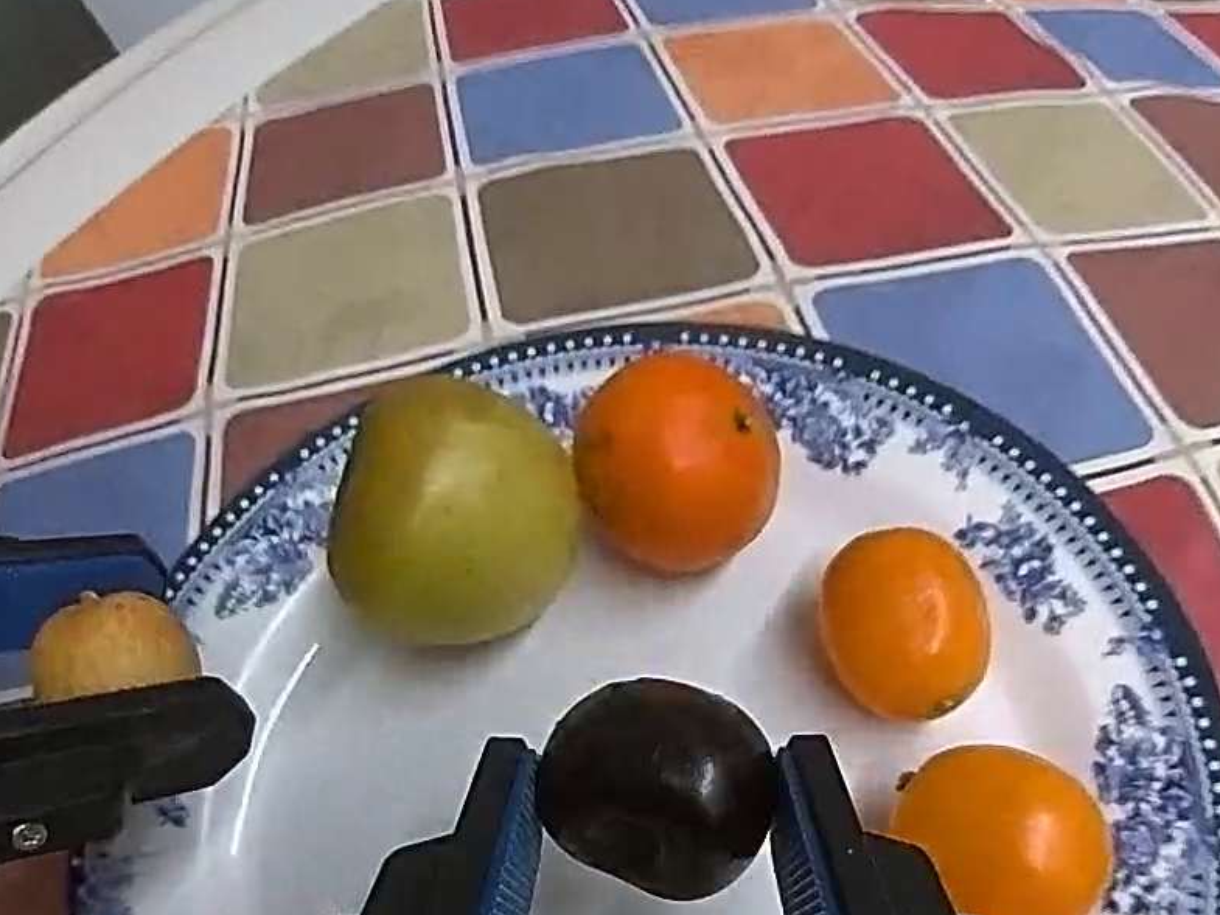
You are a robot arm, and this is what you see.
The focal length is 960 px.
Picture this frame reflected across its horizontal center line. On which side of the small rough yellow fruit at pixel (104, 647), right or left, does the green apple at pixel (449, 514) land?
right
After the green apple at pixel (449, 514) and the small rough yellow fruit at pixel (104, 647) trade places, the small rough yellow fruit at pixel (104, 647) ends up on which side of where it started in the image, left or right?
right
